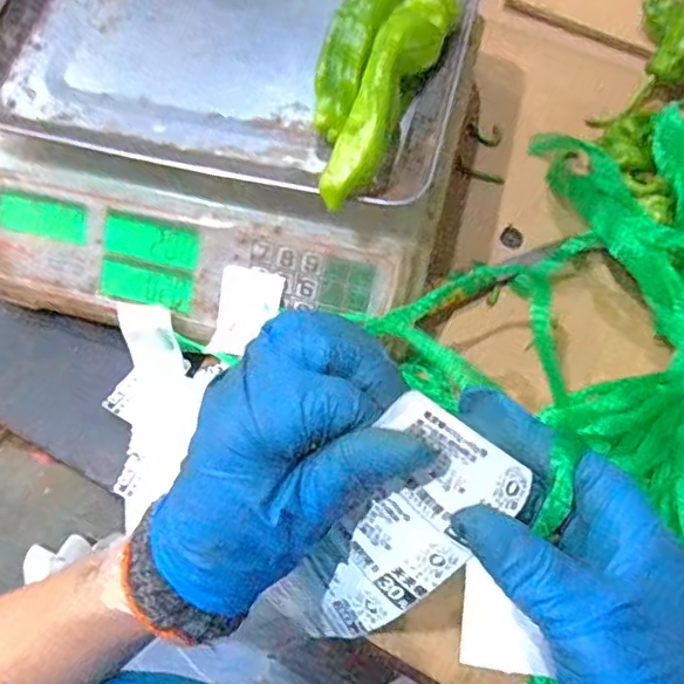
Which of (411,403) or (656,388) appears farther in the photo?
(656,388)

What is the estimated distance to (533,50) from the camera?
23.45 inches

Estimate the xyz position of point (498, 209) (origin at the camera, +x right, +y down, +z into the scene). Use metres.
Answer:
(0.125, -0.107, 0.541)

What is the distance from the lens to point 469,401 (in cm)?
29.4

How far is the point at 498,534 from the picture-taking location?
23.9 cm

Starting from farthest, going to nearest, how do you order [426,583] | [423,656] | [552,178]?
[552,178], [423,656], [426,583]

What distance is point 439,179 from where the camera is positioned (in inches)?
17.62

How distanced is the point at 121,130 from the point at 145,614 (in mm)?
309

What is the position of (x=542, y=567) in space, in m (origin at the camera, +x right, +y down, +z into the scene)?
(0.068, 0.077, 0.234)

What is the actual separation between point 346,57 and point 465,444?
0.948 feet

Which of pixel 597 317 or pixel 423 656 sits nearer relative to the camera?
pixel 423 656

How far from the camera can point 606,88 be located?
58.2 centimetres

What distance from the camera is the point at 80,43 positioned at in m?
0.458

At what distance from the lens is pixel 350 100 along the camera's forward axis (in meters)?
0.407

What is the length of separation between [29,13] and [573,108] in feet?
1.450

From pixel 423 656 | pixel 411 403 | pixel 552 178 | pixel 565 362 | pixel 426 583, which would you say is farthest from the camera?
pixel 552 178

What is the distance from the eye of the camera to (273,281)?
44.5 centimetres

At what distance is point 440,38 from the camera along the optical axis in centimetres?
42.6

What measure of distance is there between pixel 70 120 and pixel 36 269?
0.370ft

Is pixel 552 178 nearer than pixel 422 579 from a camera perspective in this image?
No

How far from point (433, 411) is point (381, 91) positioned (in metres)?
0.226

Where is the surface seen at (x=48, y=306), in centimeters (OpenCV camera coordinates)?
(-22.1, -2.7, 48.3)

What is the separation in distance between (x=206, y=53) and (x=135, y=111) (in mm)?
70
